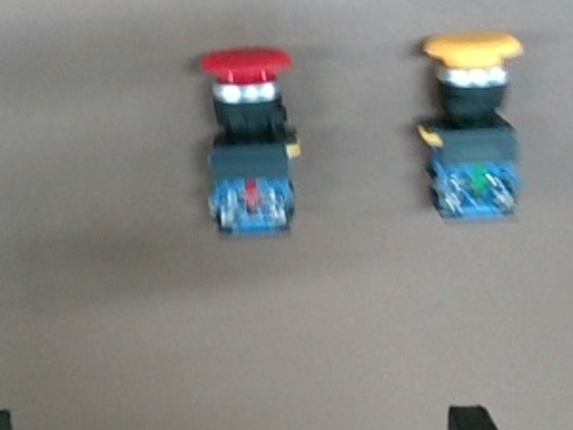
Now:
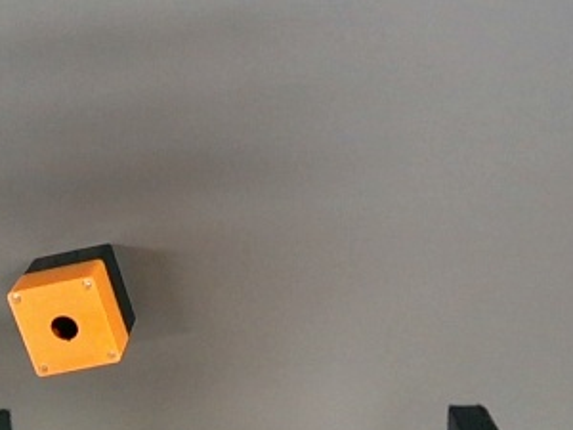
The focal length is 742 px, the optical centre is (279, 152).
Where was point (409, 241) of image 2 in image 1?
out of view
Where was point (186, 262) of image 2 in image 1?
out of view
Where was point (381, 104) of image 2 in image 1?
out of view
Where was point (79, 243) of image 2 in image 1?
out of view
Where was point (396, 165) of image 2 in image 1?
out of view
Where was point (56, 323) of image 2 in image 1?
out of view
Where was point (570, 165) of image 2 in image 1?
out of view
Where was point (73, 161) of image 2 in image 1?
out of view
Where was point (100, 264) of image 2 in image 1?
out of view
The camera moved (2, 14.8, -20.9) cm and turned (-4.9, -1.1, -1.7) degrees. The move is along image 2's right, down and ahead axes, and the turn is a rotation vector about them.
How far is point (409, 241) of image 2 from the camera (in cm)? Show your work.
Match in image 1: out of view, so can't triangulate
Depth ≈ 62.2 cm
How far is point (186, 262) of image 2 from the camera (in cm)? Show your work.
Match in image 1: out of view, so can't triangulate
Depth ≈ 63.1 cm
